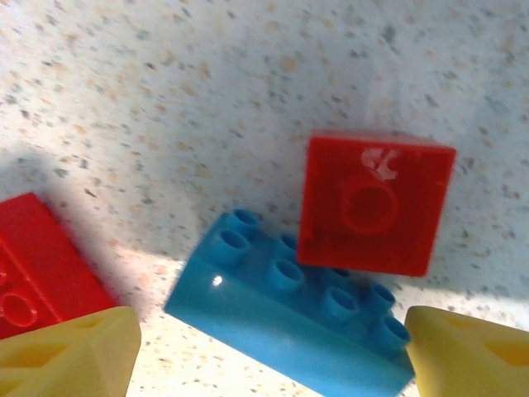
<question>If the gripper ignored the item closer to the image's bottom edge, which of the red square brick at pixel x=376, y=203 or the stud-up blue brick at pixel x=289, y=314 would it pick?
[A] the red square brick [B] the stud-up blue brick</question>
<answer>[A] the red square brick</answer>
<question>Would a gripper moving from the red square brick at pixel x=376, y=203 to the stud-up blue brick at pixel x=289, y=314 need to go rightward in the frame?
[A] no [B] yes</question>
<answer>[A] no</answer>
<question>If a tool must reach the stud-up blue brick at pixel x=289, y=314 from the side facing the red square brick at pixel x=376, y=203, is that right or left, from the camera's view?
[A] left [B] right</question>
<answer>[B] right</answer>
